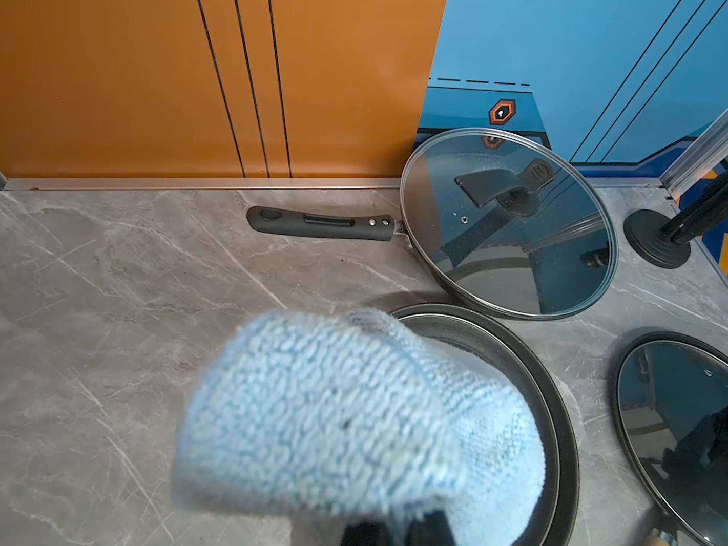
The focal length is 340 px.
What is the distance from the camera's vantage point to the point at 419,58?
0.452 m

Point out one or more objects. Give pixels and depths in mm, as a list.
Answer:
- light-blue cloth [332, 412]: 72 mm

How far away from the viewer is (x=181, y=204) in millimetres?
525

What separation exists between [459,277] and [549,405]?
0.179 metres

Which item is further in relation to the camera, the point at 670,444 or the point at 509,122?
the point at 509,122

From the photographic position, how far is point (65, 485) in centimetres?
35.3

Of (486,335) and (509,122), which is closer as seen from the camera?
(486,335)

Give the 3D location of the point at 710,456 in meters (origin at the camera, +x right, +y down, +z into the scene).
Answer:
(0.368, 0.183, 0.328)

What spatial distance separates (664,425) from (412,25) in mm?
569

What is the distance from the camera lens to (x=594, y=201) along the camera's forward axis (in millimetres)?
482

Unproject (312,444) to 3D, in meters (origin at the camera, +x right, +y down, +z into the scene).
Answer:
(-0.010, 0.033, 0.071)

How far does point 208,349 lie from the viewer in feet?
1.392

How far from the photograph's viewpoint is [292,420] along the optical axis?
0.238ft

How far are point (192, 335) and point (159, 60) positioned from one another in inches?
12.07

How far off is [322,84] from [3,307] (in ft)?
1.466

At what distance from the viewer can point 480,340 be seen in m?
0.428

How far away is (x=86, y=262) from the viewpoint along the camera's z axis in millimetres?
469

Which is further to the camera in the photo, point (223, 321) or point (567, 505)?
point (223, 321)
